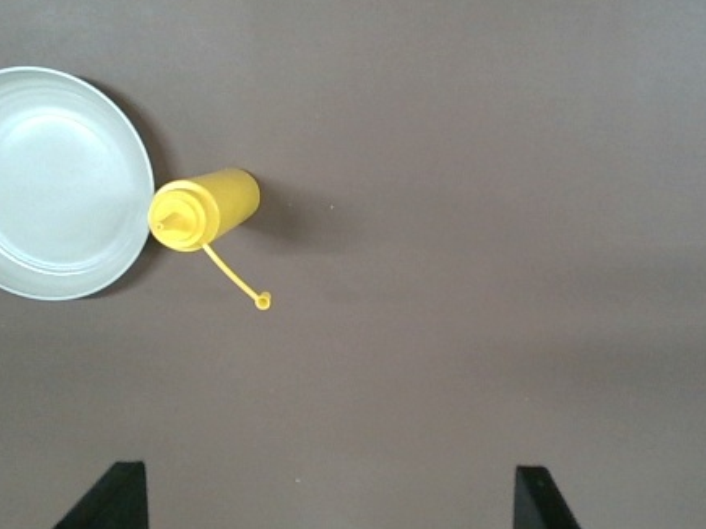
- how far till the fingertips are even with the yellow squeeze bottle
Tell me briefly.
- Estimated 247 mm.
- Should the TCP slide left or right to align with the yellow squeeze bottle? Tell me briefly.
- Left for the yellow squeeze bottle.
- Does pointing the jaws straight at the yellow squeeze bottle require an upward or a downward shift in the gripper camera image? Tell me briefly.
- Go up to aim at the yellow squeeze bottle.
